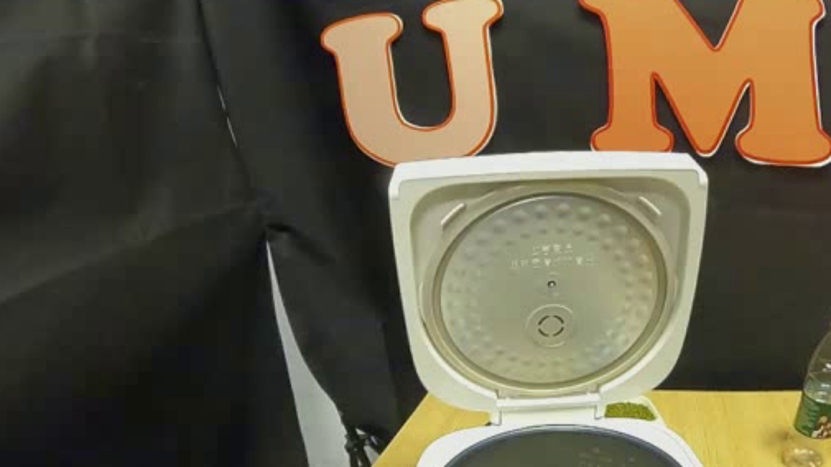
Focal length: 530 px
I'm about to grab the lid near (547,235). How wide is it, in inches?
Close to 9.3 inches.
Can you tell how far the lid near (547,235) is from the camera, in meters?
It's 0.391 meters away.
